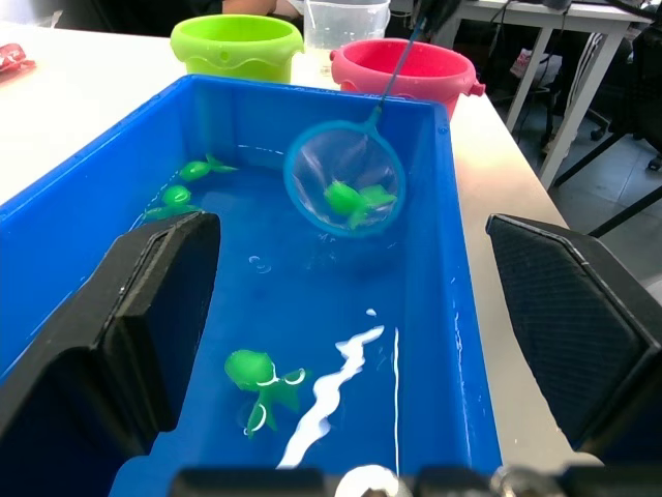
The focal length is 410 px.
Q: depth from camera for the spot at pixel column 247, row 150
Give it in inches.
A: 12.5 inches.
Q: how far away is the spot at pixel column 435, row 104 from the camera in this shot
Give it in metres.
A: 0.265 metres.
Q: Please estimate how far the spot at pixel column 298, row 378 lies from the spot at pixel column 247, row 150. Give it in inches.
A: 7.8 inches.
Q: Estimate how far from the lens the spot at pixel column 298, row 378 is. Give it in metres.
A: 0.177 metres.
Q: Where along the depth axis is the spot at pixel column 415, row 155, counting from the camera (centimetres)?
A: 27.1 centimetres.
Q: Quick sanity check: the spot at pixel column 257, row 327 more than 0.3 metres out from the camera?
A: No.
